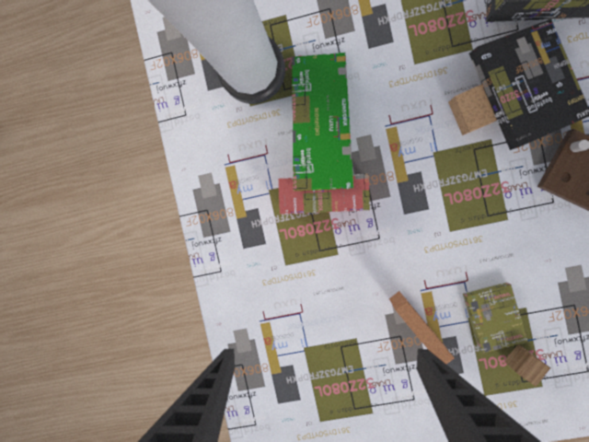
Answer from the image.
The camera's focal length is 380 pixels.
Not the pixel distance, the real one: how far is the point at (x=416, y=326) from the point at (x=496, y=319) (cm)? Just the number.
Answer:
11.7
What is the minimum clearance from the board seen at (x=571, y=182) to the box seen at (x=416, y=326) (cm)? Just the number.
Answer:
22.0
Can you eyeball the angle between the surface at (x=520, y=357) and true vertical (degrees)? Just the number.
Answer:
0
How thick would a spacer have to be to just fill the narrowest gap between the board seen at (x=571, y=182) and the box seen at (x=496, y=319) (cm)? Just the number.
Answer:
12.6
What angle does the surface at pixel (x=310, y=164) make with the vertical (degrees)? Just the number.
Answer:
70
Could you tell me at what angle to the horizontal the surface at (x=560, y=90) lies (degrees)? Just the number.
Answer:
16
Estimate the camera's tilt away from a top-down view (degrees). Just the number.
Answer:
6
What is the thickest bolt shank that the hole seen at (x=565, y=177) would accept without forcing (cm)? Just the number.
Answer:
1.2
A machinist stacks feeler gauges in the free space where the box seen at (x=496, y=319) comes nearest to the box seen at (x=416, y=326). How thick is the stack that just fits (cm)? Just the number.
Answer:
4.3
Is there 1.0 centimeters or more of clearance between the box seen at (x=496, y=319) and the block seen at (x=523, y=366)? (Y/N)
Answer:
N
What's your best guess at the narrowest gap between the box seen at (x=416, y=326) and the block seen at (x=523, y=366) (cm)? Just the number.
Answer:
8.4
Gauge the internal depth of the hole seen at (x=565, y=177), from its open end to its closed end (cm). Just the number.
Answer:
0.4
